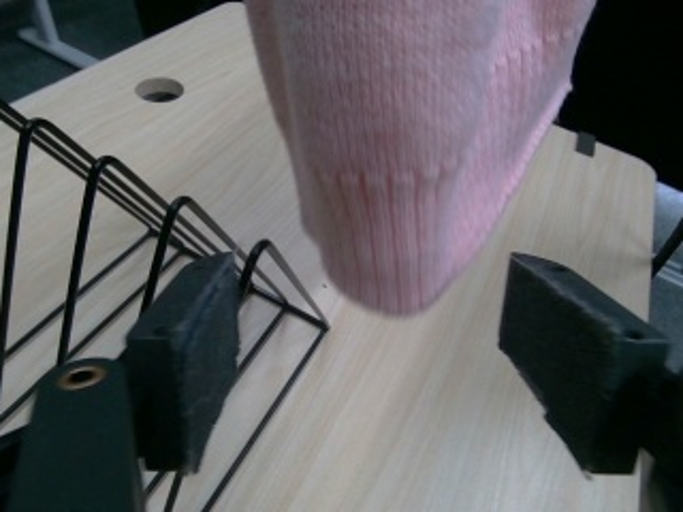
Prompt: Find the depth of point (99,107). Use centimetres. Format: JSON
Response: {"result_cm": 45.7}

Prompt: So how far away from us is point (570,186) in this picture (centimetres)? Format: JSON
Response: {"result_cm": 50.2}

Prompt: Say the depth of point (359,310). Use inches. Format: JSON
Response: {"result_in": 13.8}

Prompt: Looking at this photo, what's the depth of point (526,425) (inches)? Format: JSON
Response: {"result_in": 12.3}

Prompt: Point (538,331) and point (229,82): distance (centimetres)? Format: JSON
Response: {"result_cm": 51.0}

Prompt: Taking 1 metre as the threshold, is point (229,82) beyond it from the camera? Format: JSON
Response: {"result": false}

